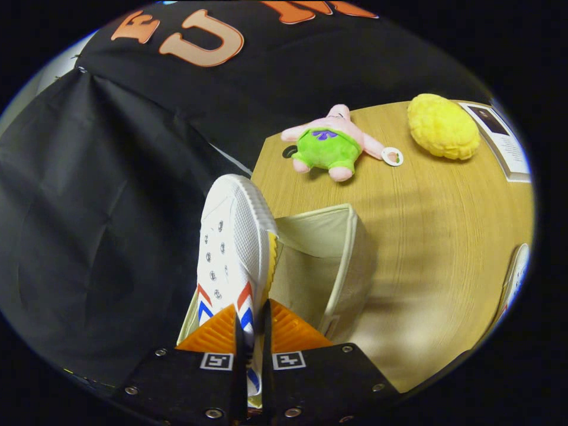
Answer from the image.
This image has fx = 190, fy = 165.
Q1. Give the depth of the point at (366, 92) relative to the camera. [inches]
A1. About 19.2 in from the camera.

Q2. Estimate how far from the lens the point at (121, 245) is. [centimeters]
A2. Roughly 53.7 cm.

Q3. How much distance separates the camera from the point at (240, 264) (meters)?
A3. The depth is 0.116 m.

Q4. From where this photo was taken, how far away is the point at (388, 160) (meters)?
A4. Roughly 0.346 m.

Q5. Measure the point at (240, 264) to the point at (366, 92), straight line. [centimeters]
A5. approx 70.3 cm

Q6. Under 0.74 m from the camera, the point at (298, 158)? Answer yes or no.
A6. Yes

